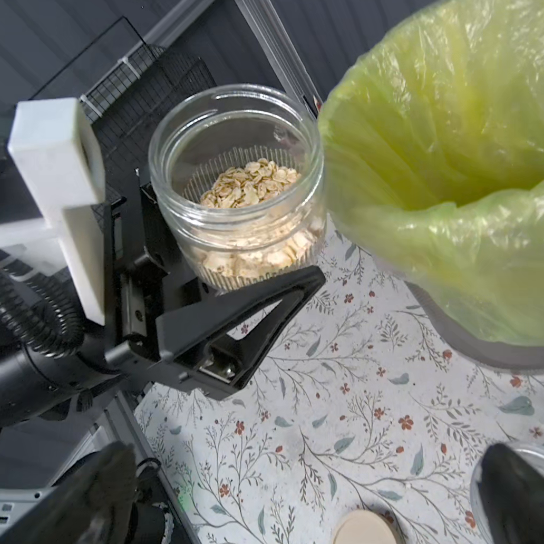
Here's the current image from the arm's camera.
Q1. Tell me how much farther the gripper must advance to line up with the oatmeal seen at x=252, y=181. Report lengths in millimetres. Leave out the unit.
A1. 109

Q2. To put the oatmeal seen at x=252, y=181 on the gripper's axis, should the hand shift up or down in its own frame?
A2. up

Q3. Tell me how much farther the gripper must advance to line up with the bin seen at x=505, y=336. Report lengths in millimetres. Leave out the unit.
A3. 132

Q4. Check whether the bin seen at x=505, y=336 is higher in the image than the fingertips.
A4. yes

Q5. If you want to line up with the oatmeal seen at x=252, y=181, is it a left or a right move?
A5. left

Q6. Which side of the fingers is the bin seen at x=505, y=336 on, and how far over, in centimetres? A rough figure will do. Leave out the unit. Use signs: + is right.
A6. 13

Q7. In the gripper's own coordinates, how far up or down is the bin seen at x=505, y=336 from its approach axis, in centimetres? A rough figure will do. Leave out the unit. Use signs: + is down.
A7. 6

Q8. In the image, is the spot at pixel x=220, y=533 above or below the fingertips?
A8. below

